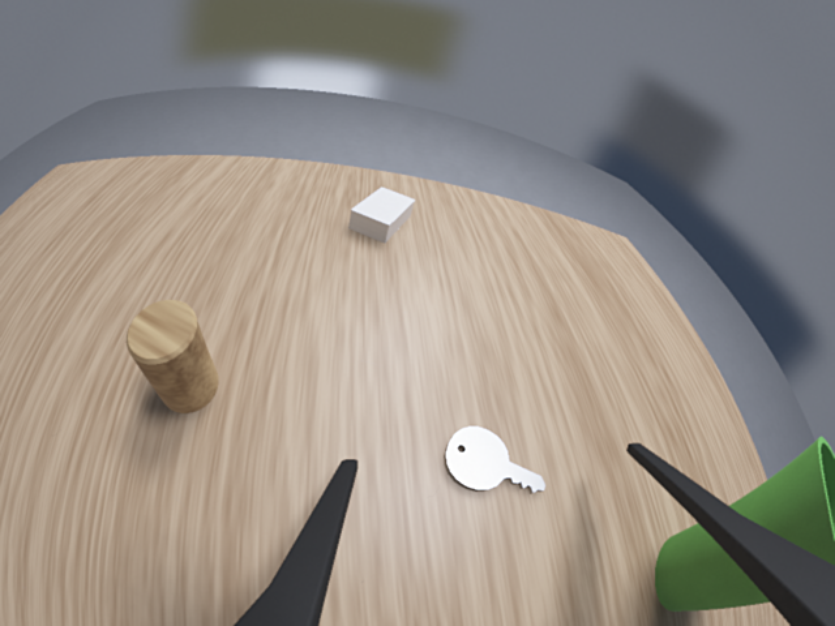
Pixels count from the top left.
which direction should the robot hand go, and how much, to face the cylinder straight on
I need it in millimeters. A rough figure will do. 109 to the left, 46 up
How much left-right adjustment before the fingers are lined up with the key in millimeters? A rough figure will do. 6 to the left
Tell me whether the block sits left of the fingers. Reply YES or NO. YES
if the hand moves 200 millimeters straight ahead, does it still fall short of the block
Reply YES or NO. NO
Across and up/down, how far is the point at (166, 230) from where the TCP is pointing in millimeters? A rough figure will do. 198 to the left, 101 up
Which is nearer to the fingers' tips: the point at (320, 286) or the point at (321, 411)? point at (321, 411)
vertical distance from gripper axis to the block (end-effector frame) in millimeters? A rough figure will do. 104 up
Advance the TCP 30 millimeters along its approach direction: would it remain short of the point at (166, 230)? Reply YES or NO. YES
